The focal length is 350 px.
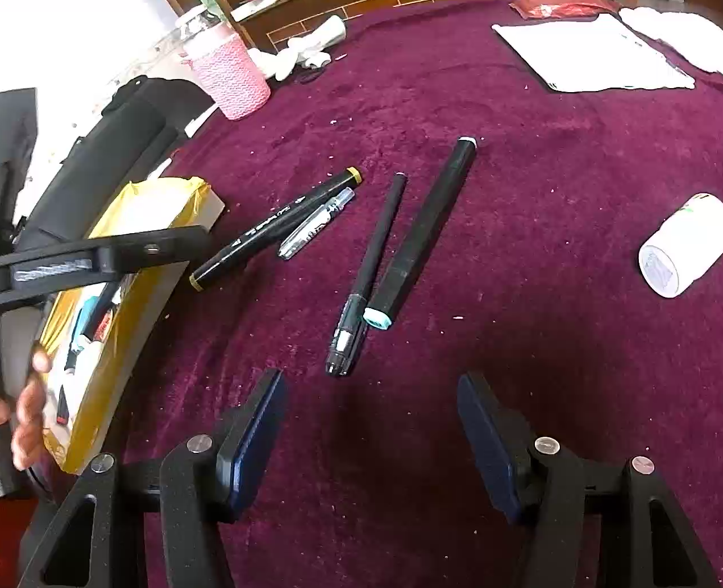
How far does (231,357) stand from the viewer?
0.690 feet

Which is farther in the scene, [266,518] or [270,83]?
[270,83]

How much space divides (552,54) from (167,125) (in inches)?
54.89

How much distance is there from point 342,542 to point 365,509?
20mm

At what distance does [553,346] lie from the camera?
14.1cm

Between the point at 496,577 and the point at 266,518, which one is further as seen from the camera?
the point at 266,518

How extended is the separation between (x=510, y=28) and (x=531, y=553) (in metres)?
0.48

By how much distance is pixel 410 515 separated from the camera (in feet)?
0.41

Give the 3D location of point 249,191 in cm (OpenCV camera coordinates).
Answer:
(-10.7, -9.7, 31.1)

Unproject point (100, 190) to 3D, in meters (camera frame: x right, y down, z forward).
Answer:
(-0.947, -0.371, 0.965)

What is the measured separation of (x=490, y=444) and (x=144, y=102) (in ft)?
5.20

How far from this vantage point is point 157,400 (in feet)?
0.71

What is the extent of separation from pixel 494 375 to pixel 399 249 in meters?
0.08

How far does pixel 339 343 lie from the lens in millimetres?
176

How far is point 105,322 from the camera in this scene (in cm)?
27.2

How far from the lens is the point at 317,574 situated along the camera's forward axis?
123 mm

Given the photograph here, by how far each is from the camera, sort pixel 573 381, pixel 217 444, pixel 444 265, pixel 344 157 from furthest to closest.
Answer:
pixel 344 157 > pixel 444 265 > pixel 573 381 > pixel 217 444

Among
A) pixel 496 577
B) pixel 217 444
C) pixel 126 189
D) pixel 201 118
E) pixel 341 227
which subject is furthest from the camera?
pixel 201 118

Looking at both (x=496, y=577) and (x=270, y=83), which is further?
(x=270, y=83)

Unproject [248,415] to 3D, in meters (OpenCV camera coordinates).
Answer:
(-0.031, 0.033, 0.089)

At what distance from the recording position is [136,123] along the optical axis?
41.62 inches

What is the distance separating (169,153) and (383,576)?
55.95 inches

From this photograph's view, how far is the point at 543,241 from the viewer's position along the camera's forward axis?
0.17 metres
